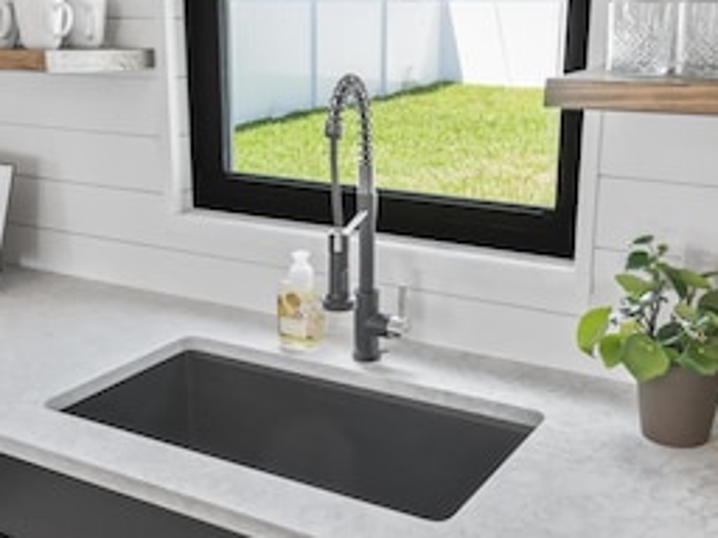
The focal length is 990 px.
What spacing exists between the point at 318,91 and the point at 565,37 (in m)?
0.62

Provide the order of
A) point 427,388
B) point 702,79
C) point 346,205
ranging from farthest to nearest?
point 346,205 > point 427,388 > point 702,79

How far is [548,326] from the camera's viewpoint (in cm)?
172

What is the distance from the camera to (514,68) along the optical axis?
1842mm

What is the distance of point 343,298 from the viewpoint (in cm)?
174

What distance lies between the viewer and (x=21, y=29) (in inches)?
77.9

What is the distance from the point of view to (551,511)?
1.27 metres

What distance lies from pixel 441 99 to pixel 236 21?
18.4 inches

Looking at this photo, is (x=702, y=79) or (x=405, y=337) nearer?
(x=702, y=79)

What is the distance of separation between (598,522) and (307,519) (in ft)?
1.21

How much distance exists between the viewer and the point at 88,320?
1.98 meters

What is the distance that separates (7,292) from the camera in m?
2.16

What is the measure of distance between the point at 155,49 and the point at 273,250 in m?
0.48

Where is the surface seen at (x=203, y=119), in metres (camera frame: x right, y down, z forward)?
(-0.33, -0.32, 2.09)

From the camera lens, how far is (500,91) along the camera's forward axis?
1.88 m

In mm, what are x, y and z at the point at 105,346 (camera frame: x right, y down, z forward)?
(-475, 144, 1842)

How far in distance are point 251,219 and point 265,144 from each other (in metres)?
0.20

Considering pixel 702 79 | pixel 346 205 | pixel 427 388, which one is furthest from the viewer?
pixel 346 205

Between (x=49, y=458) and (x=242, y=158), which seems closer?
(x=49, y=458)

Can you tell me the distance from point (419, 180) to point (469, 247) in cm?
21

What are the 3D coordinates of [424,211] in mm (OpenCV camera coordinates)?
(127, -112, 1914)

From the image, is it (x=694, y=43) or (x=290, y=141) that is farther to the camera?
(x=290, y=141)

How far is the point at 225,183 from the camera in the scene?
211cm
